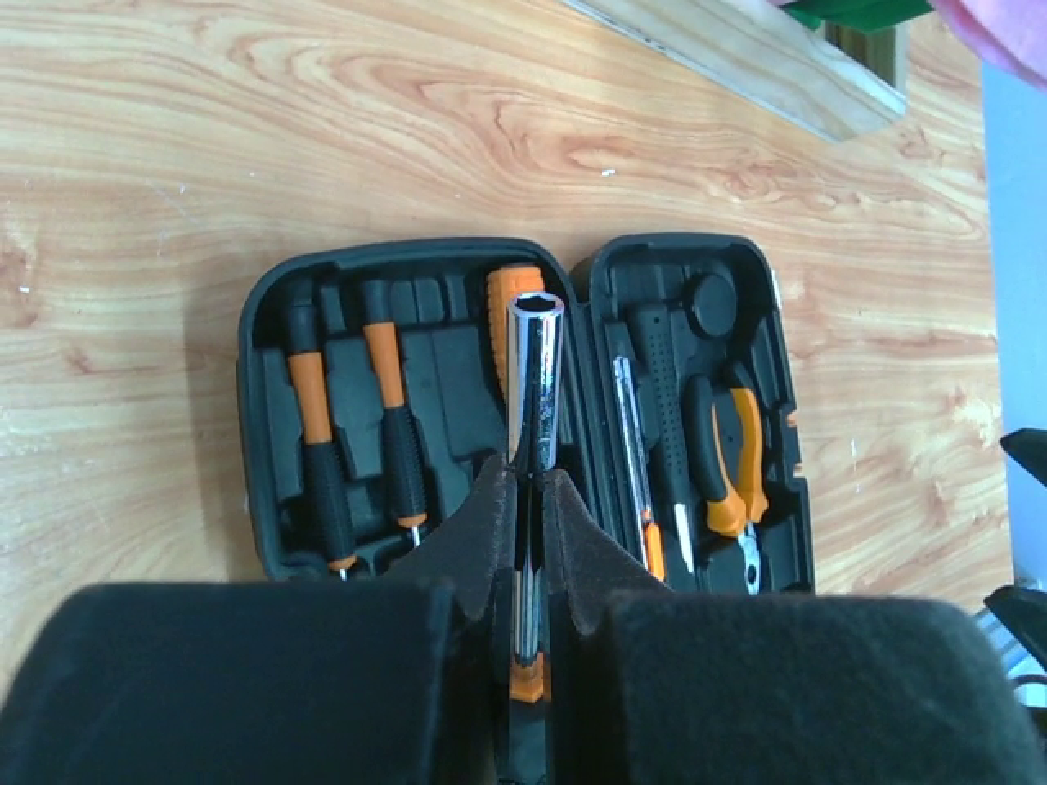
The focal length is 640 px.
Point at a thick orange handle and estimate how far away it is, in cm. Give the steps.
Pixel: (306, 367)
Edge pixels: (304, 354), (316, 441)
Size in the image = sqrt((316 - 304)^2 + (441 - 354)^2) = 88 px
Physical size: about 3.1 cm
Distance = focal length * physical size / size in the image = 640 * 3.1 / 88 = 22.5 cm
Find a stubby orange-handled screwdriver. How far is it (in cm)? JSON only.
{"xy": [324, 483], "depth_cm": 22.4}
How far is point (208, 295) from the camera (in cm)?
22.8
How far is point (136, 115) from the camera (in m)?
0.217
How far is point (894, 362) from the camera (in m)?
0.517
